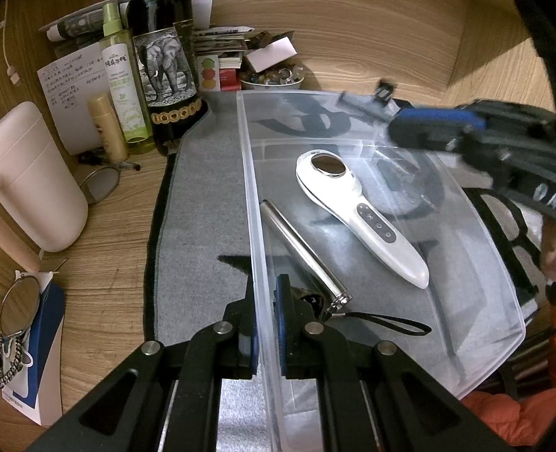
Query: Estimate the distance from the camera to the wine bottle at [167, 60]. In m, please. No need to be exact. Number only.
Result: 0.17
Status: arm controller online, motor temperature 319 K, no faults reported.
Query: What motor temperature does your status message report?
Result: The reported motor temperature is 319 K.
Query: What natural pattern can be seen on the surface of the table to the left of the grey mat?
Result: Wood grain
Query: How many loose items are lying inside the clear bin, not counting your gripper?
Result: Two
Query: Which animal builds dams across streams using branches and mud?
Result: The beaver
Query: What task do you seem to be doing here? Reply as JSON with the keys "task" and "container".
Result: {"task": "handling items in a container", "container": "clear plastic bin"}
